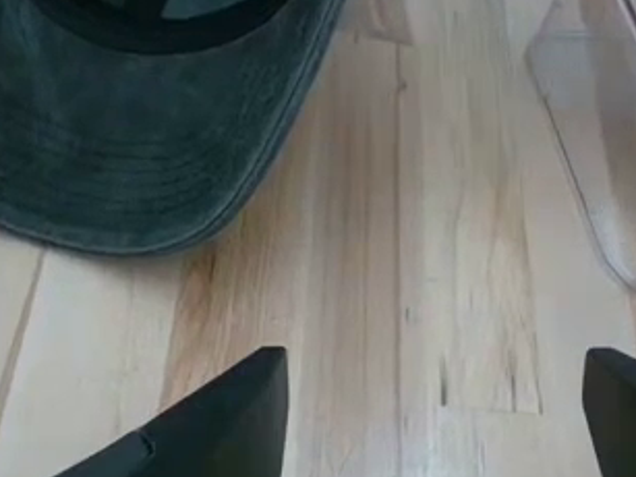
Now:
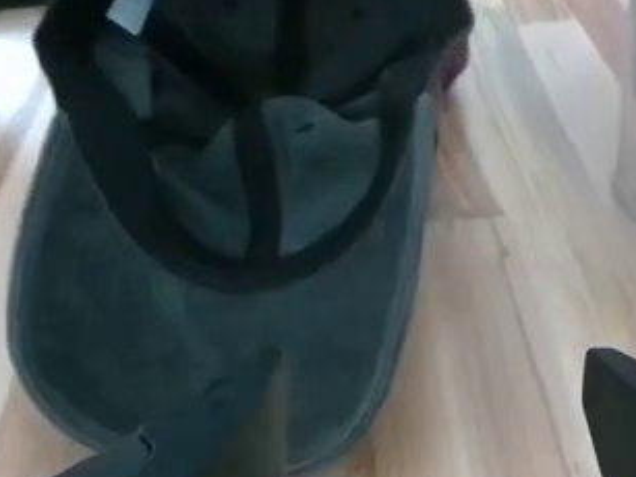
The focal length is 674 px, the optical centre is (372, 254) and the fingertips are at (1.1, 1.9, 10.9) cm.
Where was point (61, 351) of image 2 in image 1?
out of view
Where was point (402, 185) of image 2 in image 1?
out of view
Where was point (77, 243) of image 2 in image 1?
out of view
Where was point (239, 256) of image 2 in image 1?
[115, 4]
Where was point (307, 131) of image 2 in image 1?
out of view
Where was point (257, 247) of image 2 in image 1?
[139, 0]
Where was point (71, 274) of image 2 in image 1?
out of view
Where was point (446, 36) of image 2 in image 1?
out of view
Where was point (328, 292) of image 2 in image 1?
[208, 76]
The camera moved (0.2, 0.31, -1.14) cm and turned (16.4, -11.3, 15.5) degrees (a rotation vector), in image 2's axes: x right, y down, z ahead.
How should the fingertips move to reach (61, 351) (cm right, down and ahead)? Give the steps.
Match in image 1: out of view, so can't triangulate
Estimated depth ~ 23.5 cm
Right of the camera ~ -11.0 cm
Down from the camera ~ 3.4 cm
From the fingertips = (right, down, depth) - fingertips = (-11.0, 3.4, 23.5) - (1.1, 1.9, 10.9) = (-12.1, 1.5, 12.6) cm
Between the fingers? no
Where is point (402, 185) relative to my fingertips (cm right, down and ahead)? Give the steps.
Match in image 1: out of view, so can't triangulate
Estimated depth ~ 23.9 cm
Right of the camera = (x - centre x) * depth / focal length = (402 - 372) * 23.9 / 674 = 1.1 cm
Down from the camera = (y - centre y) * depth / focal length = (185 - 254) * 23.9 / 674 = -2.4 cm
From the fingertips = (right, down, depth) - fingertips = (1.1, -2.4, 23.9) - (1.1, 1.9, 10.9) = (0.0, -4.3, 13.0) cm
Between the fingers? no
